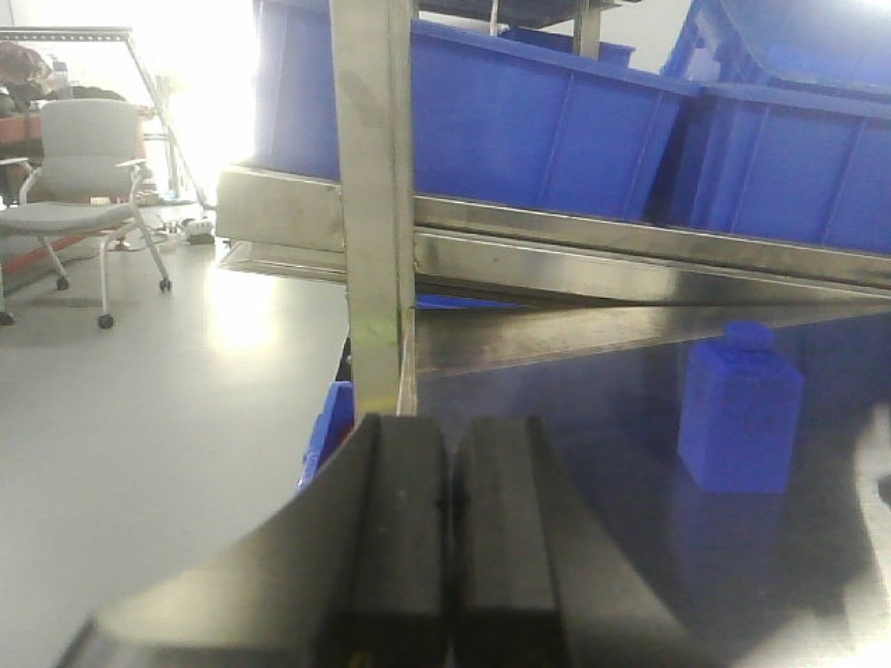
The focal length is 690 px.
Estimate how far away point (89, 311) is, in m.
2.875
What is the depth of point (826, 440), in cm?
42.4
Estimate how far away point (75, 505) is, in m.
1.592
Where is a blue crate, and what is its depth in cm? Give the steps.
Location: (787, 166)
Opposite edges: (778, 239), (798, 93)
Size in pixels = √((798 - 778)² + (239 - 93)²) = 147 px
Actual size ≈ 14.7 cm
Distance from the camera = focal length × actual size / size in pixels = 690 × 14.7 / 147 = 69.0 cm
